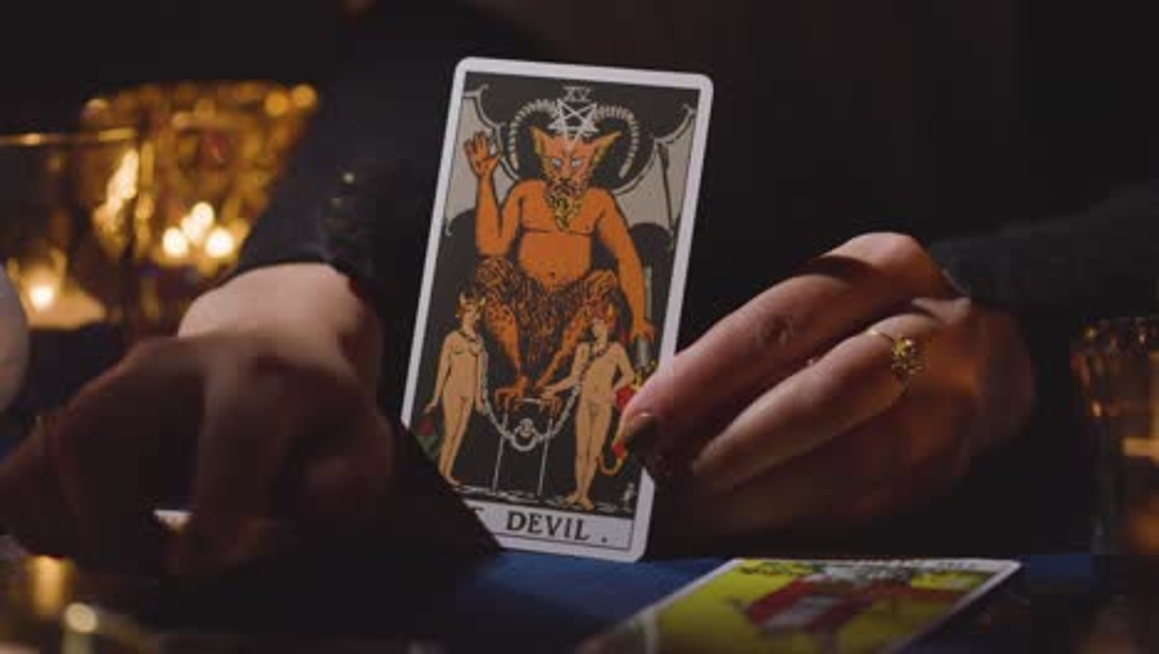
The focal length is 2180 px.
distance camera to the spot at (412, 511): 51 centimetres
the spot at (560, 551) depth (from camera): 50 centimetres
sensor-to-tarot card at pixel (553, 293) distance: 51 centimetres
line length the tarot card at pixel (553, 293) to the spot at (875, 273): 9 centimetres
camera depth of the spot at (875, 273): 54 centimetres
